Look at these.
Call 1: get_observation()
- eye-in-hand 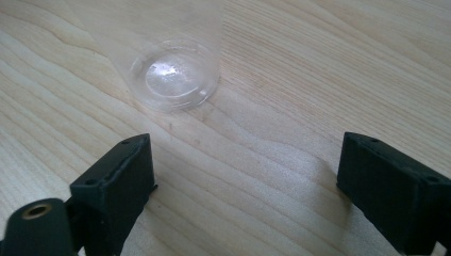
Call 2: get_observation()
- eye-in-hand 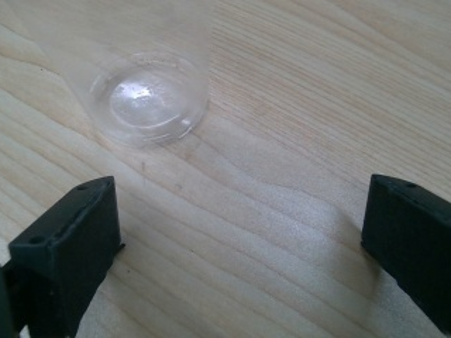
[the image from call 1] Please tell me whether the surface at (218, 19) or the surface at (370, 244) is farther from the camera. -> the surface at (218, 19)
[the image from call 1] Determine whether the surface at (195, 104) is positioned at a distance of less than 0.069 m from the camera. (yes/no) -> no
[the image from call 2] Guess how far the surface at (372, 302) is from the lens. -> 0.094 m
